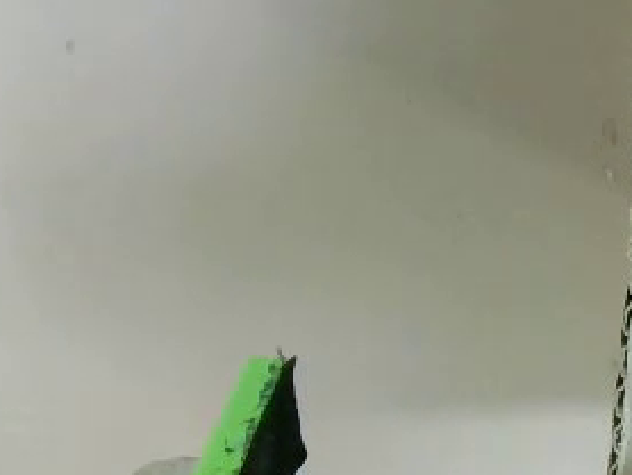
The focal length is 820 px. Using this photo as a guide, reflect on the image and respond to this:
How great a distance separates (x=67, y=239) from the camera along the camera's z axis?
0.974 ft

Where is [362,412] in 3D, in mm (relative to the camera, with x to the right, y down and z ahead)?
(16, 67, 310)

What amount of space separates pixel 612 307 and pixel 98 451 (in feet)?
0.689

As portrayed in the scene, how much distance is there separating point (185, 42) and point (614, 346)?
0.193 metres

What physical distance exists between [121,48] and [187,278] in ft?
0.277

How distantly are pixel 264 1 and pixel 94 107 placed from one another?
7.1 centimetres

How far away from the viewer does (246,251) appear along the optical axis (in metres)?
0.294

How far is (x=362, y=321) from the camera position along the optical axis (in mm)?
299

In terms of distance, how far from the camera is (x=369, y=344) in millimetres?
302

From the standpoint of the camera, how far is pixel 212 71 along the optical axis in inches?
10.90

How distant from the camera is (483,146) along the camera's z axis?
279mm

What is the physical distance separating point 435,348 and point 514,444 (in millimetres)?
53

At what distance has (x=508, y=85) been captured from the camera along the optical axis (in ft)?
0.893

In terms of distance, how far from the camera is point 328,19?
270 mm

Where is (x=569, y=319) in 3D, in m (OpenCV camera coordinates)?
(0.093, 0.031, 0.295)

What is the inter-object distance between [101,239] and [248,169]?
62 mm

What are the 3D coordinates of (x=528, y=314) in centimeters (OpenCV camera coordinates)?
(7.7, 2.9, 29.6)

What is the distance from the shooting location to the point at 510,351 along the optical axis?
0.300 metres
